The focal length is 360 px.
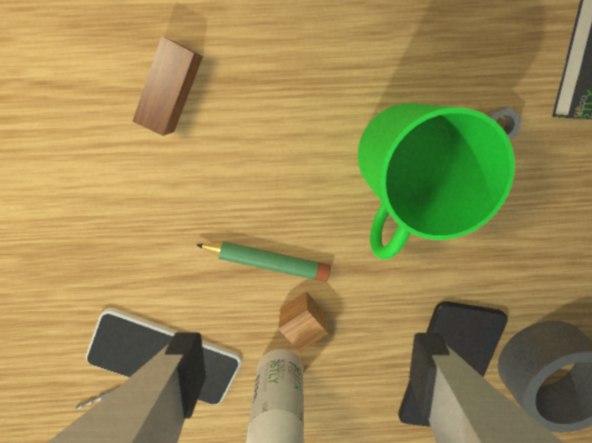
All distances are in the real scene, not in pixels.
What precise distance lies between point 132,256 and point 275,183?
0.495 feet

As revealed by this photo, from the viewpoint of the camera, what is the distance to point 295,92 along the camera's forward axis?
29.3 centimetres

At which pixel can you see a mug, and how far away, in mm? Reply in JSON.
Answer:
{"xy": [433, 172], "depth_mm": 310}

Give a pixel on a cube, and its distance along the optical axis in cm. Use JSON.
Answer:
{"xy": [303, 321], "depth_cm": 32.9}

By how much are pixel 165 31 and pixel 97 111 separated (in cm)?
8.5

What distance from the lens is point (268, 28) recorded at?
0.910ft

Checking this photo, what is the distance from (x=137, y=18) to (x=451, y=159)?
10.79 inches

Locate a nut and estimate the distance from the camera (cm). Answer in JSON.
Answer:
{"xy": [509, 118], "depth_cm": 29.0}

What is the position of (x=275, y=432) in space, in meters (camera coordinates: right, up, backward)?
(-0.016, -0.167, -0.292)

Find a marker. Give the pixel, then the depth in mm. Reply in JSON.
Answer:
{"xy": [268, 260], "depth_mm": 327}

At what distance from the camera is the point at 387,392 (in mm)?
399

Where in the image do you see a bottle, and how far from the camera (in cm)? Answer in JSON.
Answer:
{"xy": [276, 417], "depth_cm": 30.1}

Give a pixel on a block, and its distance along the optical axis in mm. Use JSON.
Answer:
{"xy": [166, 87], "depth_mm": 268}

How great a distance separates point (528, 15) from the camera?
0.27 m

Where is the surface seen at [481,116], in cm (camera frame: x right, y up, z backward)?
(11.0, 6.2, -20.7)

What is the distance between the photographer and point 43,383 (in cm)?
39.5

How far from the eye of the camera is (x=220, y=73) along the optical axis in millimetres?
289

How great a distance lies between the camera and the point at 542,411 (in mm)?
361

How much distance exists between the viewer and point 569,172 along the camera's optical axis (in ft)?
1.03

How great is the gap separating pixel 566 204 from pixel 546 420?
0.21 meters
